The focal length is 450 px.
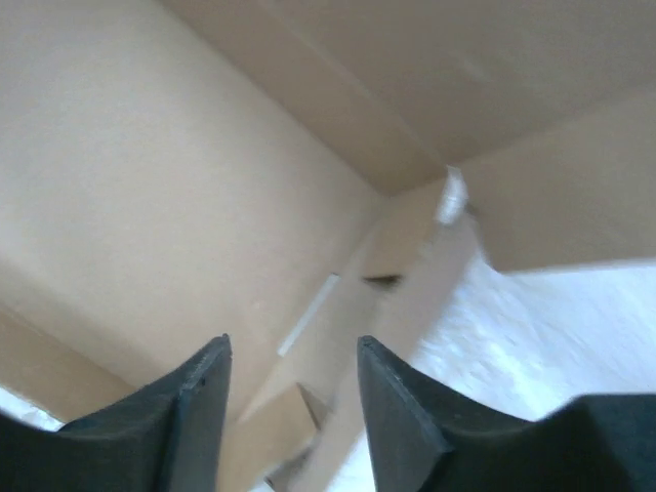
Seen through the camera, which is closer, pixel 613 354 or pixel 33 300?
pixel 33 300

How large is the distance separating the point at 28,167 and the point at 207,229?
0.365 feet

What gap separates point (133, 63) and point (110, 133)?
4.6 cm

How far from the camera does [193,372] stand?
4.03 inches

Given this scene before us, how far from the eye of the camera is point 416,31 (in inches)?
6.73

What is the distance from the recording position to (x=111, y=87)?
26.3 cm

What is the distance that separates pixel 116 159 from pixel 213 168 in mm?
59

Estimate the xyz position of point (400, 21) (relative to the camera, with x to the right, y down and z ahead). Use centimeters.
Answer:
(2.7, -8.6, 17.2)

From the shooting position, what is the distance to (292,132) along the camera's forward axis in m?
0.29

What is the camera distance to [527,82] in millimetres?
159

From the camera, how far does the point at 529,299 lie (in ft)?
0.90

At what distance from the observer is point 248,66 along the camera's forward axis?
26.8cm

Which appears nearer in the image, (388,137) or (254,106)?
(388,137)

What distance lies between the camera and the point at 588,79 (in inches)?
5.73

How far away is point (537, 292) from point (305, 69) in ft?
0.62

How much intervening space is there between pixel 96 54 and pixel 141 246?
0.12 meters

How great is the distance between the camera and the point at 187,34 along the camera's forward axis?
0.896ft

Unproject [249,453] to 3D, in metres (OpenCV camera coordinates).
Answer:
(-0.041, 0.108, 0.228)

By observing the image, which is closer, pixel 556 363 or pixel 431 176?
pixel 431 176

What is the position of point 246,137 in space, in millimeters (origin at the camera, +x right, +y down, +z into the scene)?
(-52, -69, 282)

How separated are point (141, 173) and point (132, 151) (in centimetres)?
1.5

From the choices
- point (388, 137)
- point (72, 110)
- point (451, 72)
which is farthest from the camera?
point (72, 110)

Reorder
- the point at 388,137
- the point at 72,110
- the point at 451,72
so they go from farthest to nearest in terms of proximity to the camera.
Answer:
the point at 72,110
the point at 388,137
the point at 451,72
